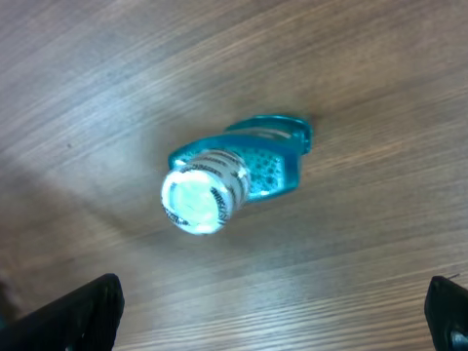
Compute the lateral displacement of the bottle at (236,167) from the center of the fingertips.
2.0 cm left

Would moving the gripper 5 cm in its pointing direction leave it still before the bottle at (236,167)?
A: No
B: Yes
B

